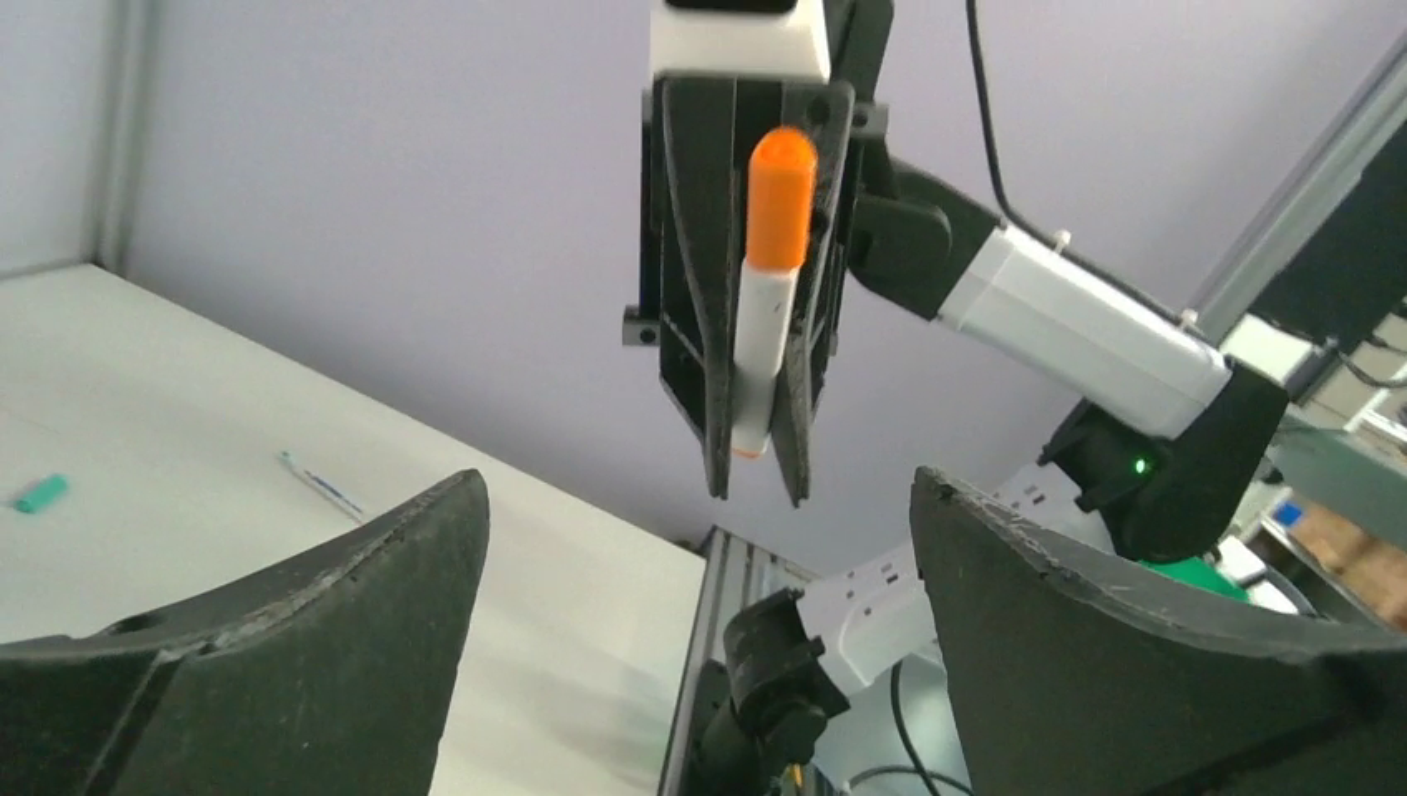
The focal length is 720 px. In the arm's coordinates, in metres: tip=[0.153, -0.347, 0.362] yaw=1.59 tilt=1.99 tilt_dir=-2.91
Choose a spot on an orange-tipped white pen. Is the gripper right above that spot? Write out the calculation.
Orange-tipped white pen: pixel (783, 156)
Spot straight below the gripper: below the image
Error right in the image ≈ -0.012 m
Error up in the image ≈ 0.014 m
Image right, in the arm's axes = (cos(yaw), sin(yaw)) = (cos(1.59), sin(1.59)) = (-0.019, 1.000)
Image up, in the arm's axes = (-sin(yaw), cos(yaw)) = (-1.000, -0.019)
Move = error right × image right + error up × image up = -0.012 × (-0.019, 1.000) + 0.014 × (-1.000, -0.019) = (-0.014, -0.012) m
Target = tip + move = (0.153, -0.347) + (-0.014, -0.012) = (0.139, -0.359) m
Length of the move = √((-0.014)² + (-0.012)²) = 0.018 m
Lined up (within 0.02 m)? 0.018 < 0.02, so yes
